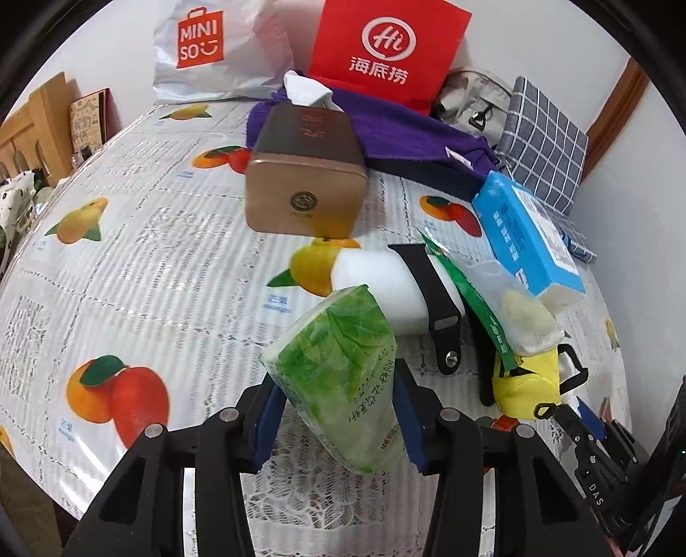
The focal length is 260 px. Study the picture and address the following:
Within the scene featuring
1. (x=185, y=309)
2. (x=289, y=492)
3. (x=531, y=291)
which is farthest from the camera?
(x=531, y=291)

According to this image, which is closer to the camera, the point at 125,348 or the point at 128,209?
the point at 125,348

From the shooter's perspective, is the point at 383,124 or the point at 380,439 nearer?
the point at 380,439

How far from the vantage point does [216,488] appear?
0.146 feet

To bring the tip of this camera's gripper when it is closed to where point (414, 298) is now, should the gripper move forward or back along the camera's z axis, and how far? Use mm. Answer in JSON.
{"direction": "forward", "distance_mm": 20}

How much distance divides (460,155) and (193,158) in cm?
37.4

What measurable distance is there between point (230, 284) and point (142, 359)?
7.5 cm

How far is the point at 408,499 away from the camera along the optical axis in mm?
116

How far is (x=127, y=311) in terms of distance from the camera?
13.0 centimetres

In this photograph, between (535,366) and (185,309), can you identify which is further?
(535,366)

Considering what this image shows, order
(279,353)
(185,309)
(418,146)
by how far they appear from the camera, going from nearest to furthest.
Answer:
(279,353)
(185,309)
(418,146)

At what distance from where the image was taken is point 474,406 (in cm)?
15.6

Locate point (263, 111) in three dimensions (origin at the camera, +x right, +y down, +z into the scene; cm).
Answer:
(-7.9, -19.7, 22.0)

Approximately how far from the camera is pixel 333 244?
0.199 metres

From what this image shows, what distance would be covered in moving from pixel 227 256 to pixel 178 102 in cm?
38.0

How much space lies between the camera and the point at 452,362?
14.9 centimetres

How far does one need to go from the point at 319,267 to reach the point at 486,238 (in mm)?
207

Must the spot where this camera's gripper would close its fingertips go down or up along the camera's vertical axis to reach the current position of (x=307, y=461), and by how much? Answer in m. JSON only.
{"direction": "down", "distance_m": 0.051}

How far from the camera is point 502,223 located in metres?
0.236

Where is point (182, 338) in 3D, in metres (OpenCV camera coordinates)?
(-0.092, 0.024, 0.134)

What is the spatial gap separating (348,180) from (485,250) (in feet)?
0.600

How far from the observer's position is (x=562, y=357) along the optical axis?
0.656 ft

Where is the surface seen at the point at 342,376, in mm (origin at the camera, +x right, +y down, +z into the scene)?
(2, 30, 96)

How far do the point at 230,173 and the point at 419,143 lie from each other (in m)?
0.288

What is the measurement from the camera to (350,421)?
9.8 centimetres

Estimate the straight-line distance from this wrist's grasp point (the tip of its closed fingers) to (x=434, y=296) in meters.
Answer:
0.074

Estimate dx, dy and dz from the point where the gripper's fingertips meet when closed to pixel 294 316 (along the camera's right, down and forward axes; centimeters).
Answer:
(-2.7, -2.3, 2.9)
